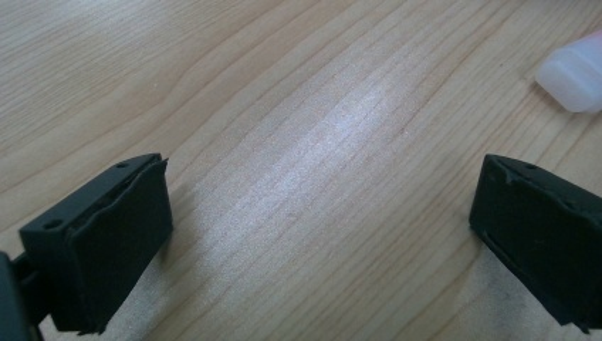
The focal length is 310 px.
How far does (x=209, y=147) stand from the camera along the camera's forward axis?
0.349 ft

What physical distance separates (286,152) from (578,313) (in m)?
0.082

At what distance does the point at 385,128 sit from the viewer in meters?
0.110

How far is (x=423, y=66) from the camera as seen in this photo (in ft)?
0.397

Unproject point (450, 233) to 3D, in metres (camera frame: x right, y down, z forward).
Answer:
(0.047, 0.020, 0.096)

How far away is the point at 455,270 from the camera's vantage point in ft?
0.301

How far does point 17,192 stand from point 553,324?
6.60 inches

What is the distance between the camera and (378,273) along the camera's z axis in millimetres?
91

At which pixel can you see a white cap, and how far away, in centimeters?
(577, 68), 10.4 centimeters

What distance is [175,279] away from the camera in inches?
3.54

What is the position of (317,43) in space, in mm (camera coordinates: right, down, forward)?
(7, -52, 125)

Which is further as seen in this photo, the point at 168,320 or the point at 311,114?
the point at 311,114

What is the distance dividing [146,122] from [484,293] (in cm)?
12.3

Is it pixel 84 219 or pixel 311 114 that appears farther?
pixel 311 114

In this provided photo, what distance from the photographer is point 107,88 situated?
115mm

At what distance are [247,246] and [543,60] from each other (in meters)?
0.135

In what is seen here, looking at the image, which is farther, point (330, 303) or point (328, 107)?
point (328, 107)

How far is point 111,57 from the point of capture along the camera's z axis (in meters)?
0.121
